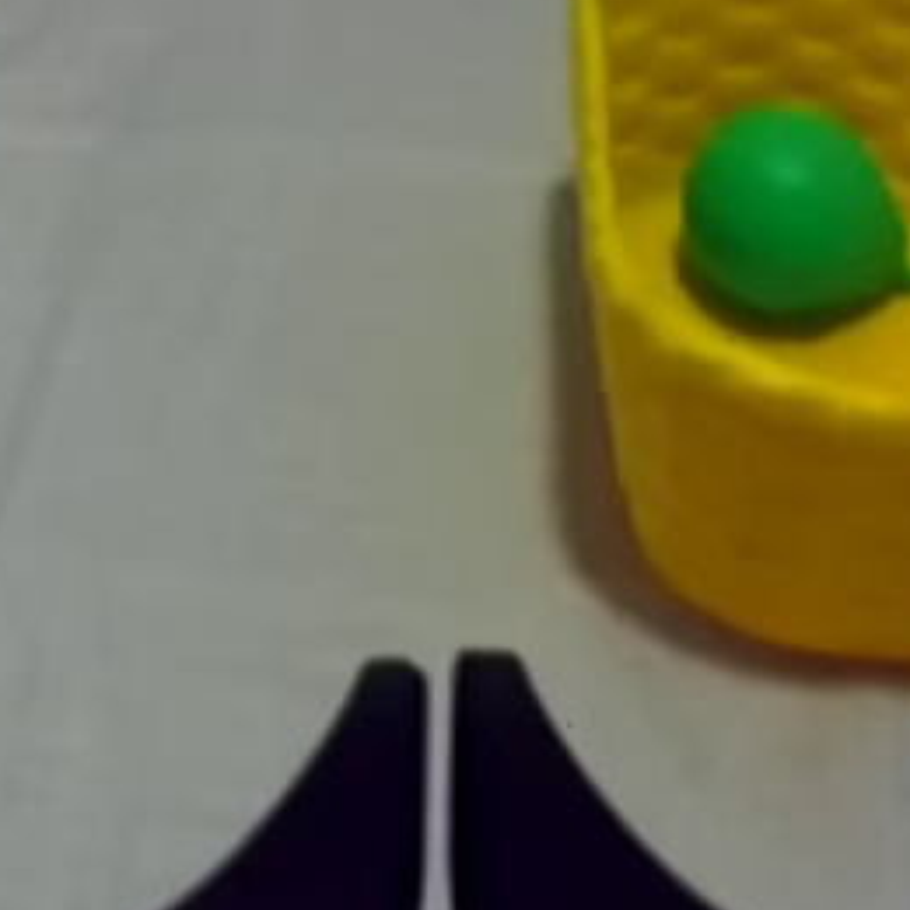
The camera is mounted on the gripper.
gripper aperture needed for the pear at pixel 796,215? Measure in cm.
~6.6 cm
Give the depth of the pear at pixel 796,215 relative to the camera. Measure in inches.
~14.8 in
